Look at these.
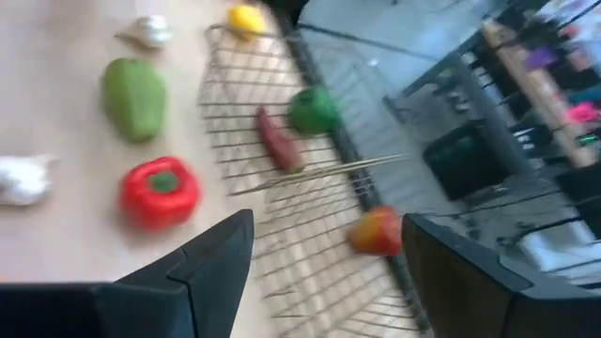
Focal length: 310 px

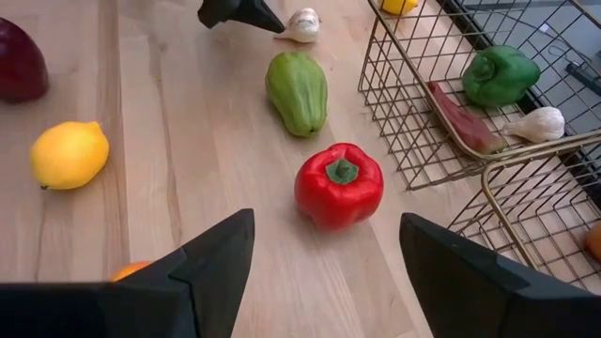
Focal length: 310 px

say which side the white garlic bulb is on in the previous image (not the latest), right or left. Left.
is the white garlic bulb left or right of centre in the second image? Right.
